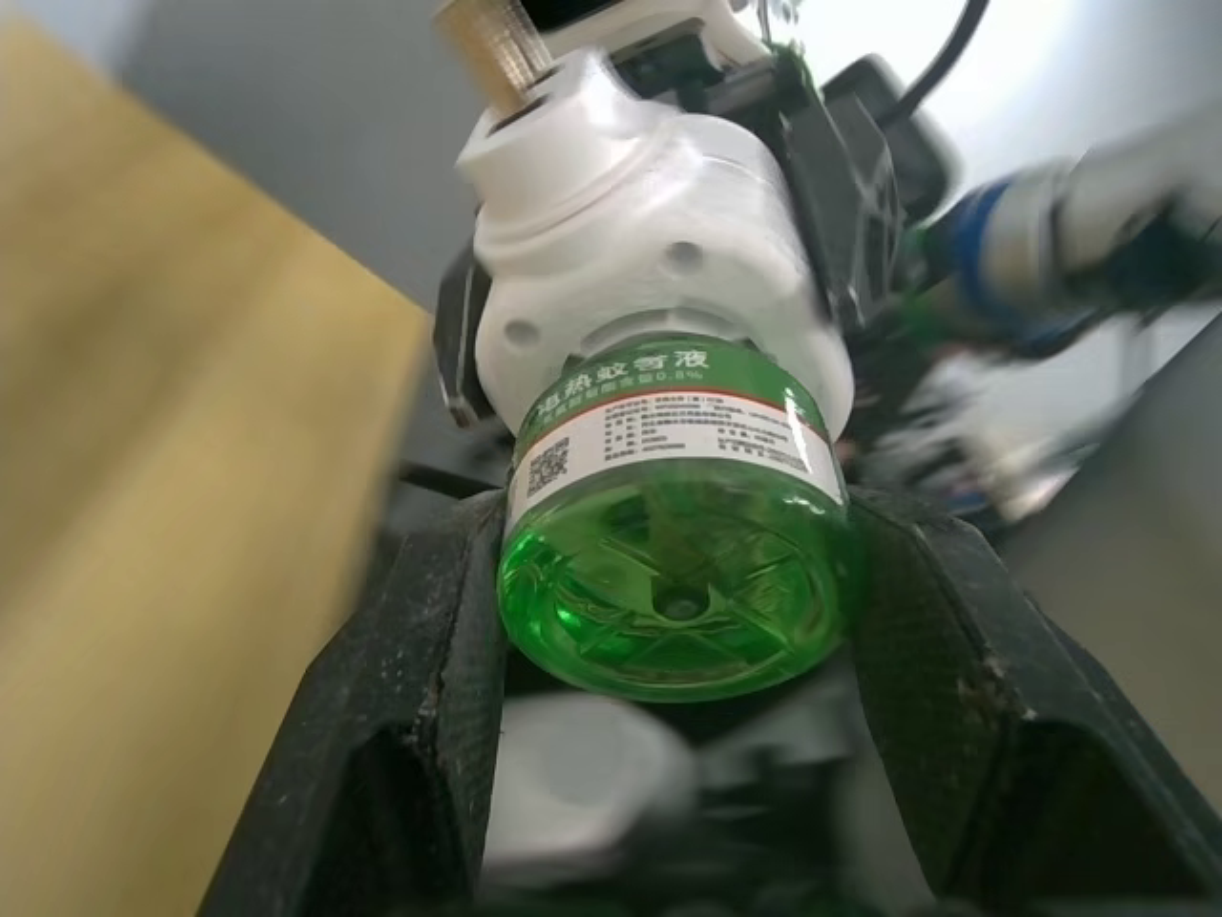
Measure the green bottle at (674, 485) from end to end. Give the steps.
True size ≈ 4.5 cm
Edges: (674, 337), (674, 702)
Apparent size = 702 - 337 = 365 px
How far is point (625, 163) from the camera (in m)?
0.10
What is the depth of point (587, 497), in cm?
7.7
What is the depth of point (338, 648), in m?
0.07
